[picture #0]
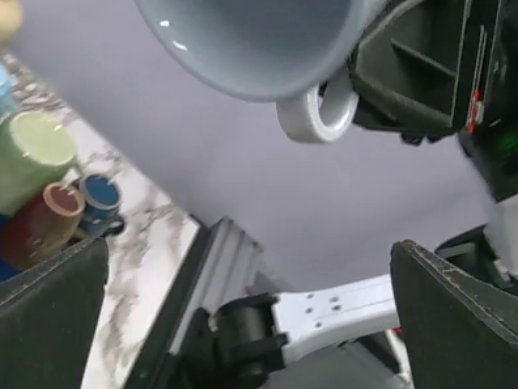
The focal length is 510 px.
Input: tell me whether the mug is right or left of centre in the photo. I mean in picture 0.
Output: Left.
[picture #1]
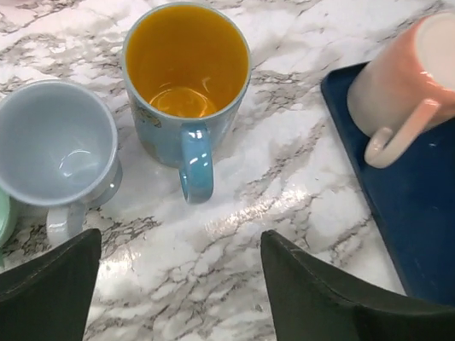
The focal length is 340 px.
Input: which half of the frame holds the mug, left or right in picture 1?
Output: Right.
